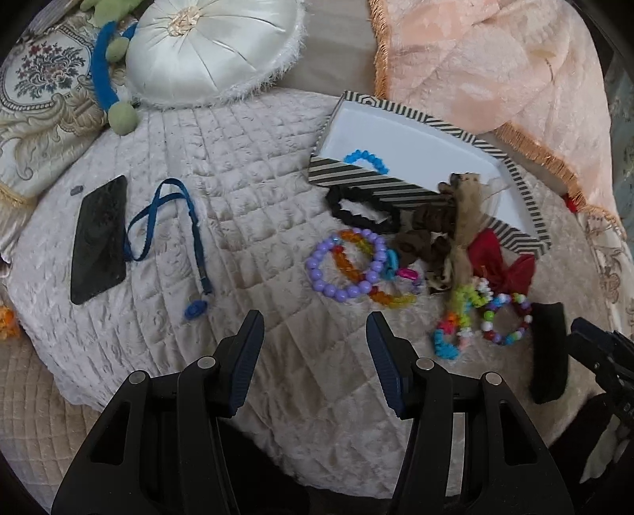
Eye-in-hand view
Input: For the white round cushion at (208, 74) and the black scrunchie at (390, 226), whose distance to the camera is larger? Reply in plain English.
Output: Of the white round cushion at (208, 74) and the black scrunchie at (390, 226), the more distant from the viewpoint is the white round cushion.
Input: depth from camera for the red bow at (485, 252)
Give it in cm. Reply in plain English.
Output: The red bow at (485, 252) appears at a camera distance of 18.9 cm.
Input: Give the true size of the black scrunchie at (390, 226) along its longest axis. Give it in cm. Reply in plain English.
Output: At full length, the black scrunchie at (390, 226) measures close to 7.5 cm.
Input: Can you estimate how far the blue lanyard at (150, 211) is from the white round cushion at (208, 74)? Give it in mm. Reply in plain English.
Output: The 3D distance between the white round cushion at (208, 74) and the blue lanyard at (150, 211) comes to 301 mm.
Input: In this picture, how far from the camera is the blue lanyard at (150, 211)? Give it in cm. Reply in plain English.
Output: Relative to the camera, the blue lanyard at (150, 211) sits at a depth of 16.6 cm.
